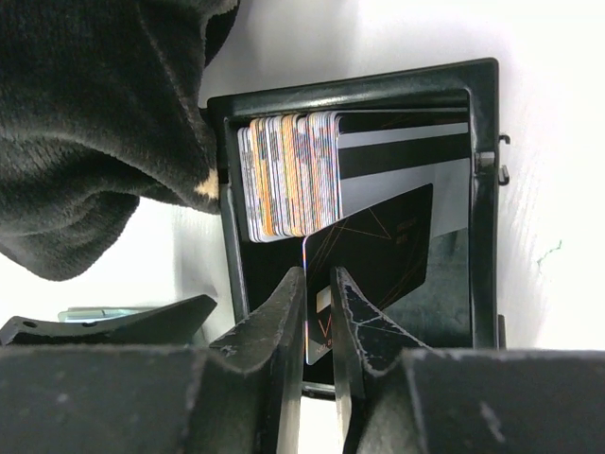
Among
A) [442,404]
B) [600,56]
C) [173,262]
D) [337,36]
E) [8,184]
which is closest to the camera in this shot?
[442,404]

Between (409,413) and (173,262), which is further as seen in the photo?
(173,262)

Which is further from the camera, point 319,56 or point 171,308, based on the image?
point 171,308

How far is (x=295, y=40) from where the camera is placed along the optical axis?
240 mm

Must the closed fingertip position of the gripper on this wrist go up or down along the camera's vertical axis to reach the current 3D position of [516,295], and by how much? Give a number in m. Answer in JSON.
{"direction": "down", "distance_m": 0.020}

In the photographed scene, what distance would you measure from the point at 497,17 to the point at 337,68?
8.5cm

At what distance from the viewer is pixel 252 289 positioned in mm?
202

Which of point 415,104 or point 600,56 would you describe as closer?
point 415,104

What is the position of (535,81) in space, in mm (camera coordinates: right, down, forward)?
(114, -71, 193)

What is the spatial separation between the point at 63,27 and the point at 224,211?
0.093 meters

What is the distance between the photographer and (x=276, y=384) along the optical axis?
0.067 meters

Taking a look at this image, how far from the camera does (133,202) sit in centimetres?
19.9

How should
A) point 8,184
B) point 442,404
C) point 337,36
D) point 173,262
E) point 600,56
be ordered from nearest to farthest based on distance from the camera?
point 442,404, point 8,184, point 600,56, point 337,36, point 173,262

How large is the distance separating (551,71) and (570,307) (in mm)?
121

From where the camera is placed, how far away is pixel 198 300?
11.57 inches

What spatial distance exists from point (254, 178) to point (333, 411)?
188 millimetres

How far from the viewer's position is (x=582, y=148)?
19.0 cm

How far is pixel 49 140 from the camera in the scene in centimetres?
14.4

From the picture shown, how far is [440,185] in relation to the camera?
0.175m

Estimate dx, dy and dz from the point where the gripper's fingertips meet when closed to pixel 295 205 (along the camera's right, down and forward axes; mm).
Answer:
(-8, -27, 35)

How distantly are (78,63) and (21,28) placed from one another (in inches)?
0.68

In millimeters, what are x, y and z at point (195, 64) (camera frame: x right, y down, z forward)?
(-48, -73, 185)

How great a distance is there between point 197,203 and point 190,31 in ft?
0.246

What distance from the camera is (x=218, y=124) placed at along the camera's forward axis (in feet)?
0.618

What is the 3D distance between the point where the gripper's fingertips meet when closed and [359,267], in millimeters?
22

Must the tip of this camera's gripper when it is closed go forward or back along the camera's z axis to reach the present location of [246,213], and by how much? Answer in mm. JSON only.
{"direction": "forward", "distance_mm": 45}

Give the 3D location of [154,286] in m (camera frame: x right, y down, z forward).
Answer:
(-0.119, 0.048, 0.335)
